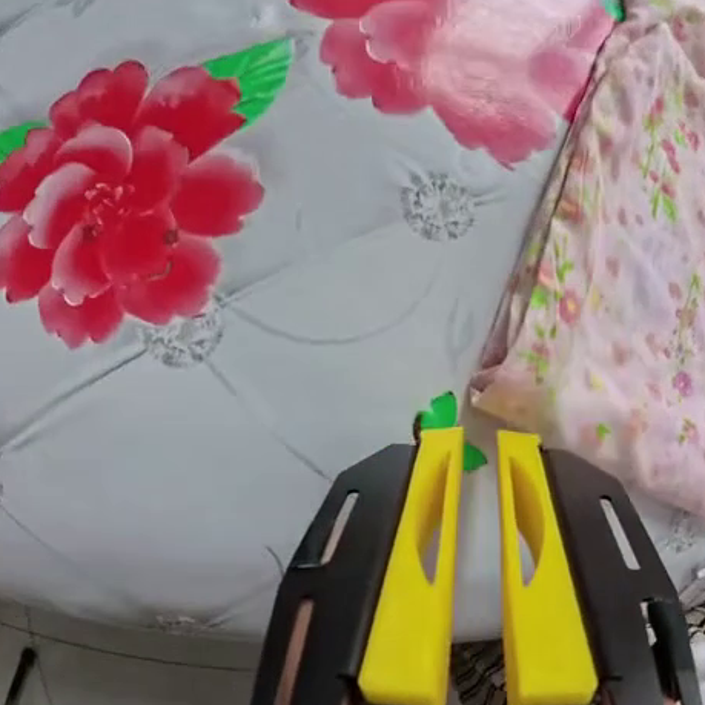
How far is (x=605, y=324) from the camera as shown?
7.22 inches

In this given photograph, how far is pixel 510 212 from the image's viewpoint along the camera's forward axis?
189 millimetres

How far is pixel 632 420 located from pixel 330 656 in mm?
173

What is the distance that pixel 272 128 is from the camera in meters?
0.180

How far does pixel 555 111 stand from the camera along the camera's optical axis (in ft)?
0.638

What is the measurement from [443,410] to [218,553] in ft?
0.367

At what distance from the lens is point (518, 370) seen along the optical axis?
15.3cm

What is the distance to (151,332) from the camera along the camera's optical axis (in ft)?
0.556

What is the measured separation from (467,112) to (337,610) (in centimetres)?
20.7

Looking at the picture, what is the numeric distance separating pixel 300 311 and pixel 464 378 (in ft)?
0.241

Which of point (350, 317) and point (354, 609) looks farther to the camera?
point (350, 317)

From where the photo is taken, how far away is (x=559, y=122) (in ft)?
0.638

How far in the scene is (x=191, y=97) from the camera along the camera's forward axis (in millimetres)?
177

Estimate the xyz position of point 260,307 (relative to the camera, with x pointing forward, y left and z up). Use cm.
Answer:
(17.5, 3.7, 1.8)

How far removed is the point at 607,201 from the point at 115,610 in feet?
1.002

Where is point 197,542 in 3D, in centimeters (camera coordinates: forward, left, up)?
(16.6, 6.8, -7.3)

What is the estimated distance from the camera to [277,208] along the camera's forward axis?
0.179 metres

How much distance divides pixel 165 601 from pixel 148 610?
0.012 m

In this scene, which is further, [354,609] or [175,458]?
[175,458]

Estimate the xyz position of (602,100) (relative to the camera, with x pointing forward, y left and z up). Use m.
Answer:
(0.176, -0.112, 0.134)

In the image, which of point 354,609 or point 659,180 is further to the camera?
point 659,180
